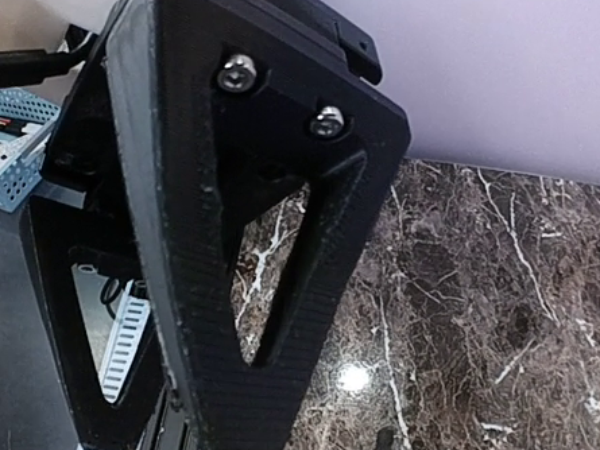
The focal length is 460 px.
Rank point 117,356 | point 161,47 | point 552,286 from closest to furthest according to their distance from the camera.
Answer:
point 161,47 → point 117,356 → point 552,286

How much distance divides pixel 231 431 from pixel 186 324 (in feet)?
0.066

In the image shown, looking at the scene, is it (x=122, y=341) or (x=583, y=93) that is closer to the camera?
(x=122, y=341)

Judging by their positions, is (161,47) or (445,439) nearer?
(161,47)

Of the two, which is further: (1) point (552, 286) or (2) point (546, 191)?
(2) point (546, 191)

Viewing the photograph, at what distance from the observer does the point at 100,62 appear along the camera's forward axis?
9.3cm

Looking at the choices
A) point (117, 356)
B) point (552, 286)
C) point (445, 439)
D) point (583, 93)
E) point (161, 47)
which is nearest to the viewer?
point (161, 47)

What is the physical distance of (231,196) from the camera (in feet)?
0.438

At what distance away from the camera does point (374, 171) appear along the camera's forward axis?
0.327ft

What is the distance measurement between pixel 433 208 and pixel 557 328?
0.244 metres

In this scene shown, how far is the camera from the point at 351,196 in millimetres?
96

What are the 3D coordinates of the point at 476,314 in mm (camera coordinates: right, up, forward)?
(221, -109, 539)

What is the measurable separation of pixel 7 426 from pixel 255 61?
0.516 metres

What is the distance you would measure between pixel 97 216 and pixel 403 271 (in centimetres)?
49.1

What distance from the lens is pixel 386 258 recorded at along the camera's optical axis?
1.936 ft

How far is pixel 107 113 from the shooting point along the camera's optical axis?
0.338ft

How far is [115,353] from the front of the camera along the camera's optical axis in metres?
0.477

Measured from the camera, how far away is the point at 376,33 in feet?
1.990

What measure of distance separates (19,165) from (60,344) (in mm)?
611

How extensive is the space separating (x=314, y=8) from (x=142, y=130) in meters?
0.053

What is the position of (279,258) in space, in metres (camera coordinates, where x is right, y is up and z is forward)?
(-0.025, -0.042, 0.581)

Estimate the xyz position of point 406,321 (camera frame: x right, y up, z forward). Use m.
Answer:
(0.127, -0.113, 0.530)

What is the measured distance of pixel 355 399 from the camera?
465 mm
